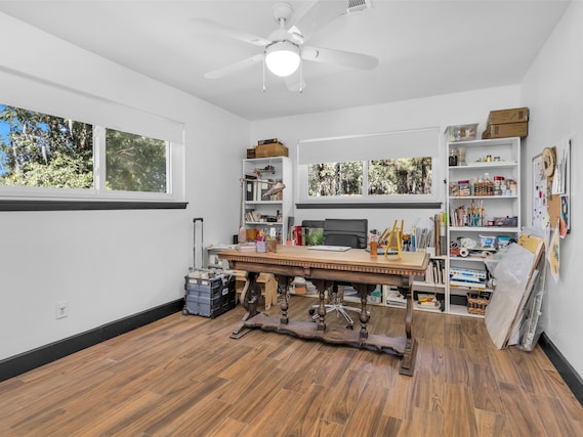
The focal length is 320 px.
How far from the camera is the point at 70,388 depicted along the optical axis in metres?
2.07

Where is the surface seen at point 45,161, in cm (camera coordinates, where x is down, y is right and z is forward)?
(-46, -195, 253)

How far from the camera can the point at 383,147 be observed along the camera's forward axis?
4178 millimetres

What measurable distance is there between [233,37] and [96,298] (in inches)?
94.2

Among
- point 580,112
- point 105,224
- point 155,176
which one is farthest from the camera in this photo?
point 155,176

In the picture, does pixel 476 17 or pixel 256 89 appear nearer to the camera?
pixel 476 17

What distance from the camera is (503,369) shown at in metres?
2.33

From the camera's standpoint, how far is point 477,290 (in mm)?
3437

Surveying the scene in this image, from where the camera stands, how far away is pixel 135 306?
10.3ft

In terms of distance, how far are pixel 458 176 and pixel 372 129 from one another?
3.95 feet

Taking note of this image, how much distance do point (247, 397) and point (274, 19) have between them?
2.52 m

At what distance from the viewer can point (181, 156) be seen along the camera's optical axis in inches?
146

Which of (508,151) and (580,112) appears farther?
(508,151)

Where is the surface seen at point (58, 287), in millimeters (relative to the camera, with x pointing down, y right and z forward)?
(538, -1825, 2501)

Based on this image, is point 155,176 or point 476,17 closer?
point 476,17

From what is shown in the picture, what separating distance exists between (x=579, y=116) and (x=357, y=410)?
225cm

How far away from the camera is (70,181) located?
8.80ft

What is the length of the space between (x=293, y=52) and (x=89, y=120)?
6.26 ft

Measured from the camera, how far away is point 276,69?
2.07 metres

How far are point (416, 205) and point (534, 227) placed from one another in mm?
1250

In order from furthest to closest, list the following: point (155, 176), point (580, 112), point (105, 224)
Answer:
point (155, 176) > point (105, 224) > point (580, 112)

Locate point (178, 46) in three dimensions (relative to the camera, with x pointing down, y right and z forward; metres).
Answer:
(-1.42, -0.93, 2.65)

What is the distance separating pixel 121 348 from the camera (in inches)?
105
